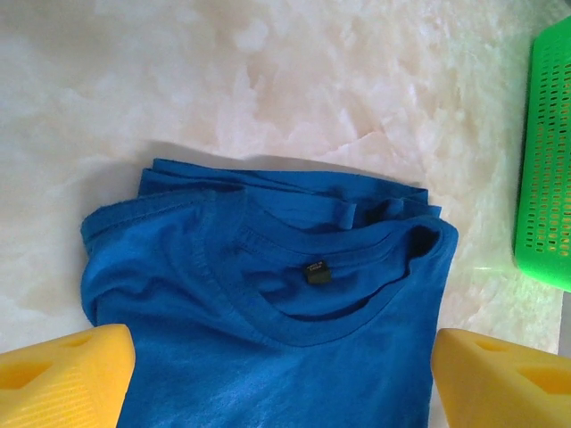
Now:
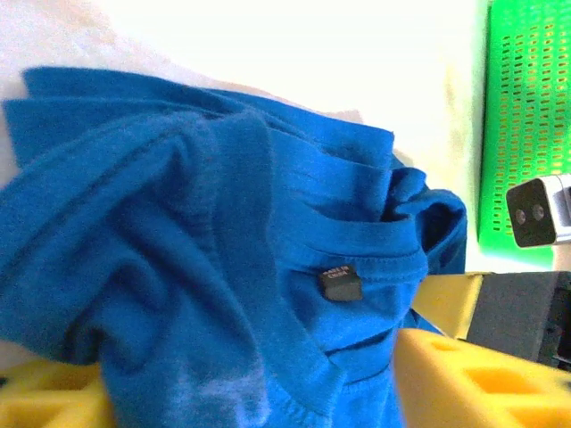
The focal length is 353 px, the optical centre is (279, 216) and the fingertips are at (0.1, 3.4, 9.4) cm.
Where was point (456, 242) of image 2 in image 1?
[439, 255]
